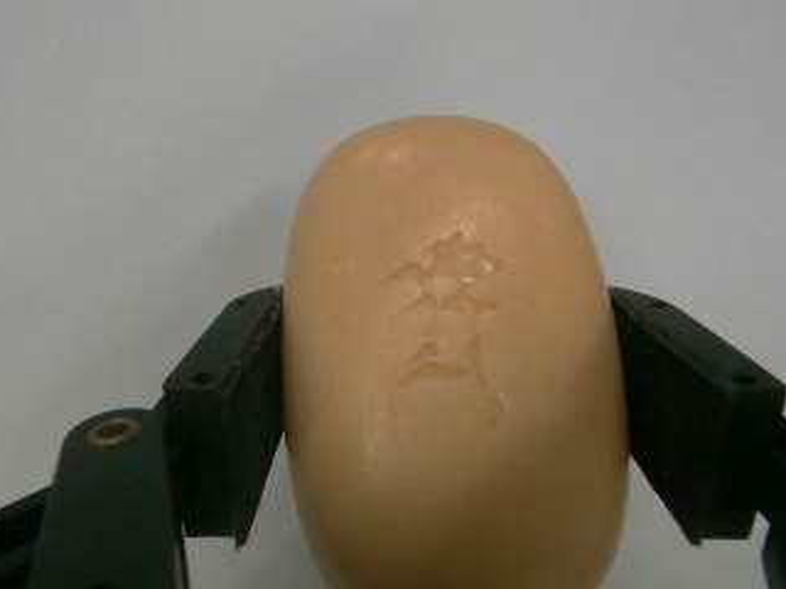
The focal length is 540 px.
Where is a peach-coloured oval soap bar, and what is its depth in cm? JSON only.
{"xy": [455, 376], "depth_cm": 7.5}
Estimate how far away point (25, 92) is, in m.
0.177
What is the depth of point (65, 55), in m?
0.183
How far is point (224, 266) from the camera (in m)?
0.154
